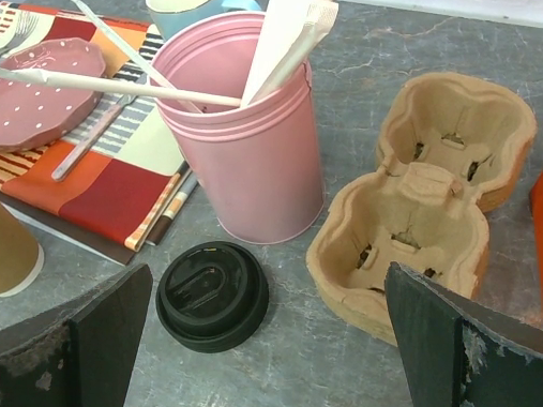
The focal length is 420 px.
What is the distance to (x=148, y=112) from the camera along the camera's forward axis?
492 millimetres

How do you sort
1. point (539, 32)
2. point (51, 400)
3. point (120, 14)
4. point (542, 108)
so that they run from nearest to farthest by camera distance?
1. point (51, 400)
2. point (542, 108)
3. point (539, 32)
4. point (120, 14)

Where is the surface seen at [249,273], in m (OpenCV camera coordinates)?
(-0.017, 0.054, 0.321)

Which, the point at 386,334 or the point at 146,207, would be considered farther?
the point at 146,207

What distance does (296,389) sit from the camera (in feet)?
0.972

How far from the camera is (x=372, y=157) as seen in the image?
0.400m

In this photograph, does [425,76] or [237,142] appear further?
[425,76]

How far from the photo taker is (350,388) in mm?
290

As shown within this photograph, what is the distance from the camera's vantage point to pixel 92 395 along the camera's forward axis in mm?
101

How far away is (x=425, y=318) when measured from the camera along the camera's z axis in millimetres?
113

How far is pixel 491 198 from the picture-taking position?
28.9 centimetres

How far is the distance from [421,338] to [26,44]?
720 mm

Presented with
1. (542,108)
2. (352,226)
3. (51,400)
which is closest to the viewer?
(51,400)

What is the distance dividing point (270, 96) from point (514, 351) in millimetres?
196

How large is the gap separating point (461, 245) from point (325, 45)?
0.325 metres

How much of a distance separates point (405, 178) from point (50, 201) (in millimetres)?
350

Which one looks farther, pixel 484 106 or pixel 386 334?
pixel 484 106

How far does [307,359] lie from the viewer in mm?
306

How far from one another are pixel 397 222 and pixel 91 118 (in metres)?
0.387

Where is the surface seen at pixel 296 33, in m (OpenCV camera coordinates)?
(0.012, -0.080, 0.200)

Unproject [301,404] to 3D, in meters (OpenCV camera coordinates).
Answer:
(0.021, 0.142, 0.290)

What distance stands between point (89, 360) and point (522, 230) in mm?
339

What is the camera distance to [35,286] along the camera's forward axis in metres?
0.388
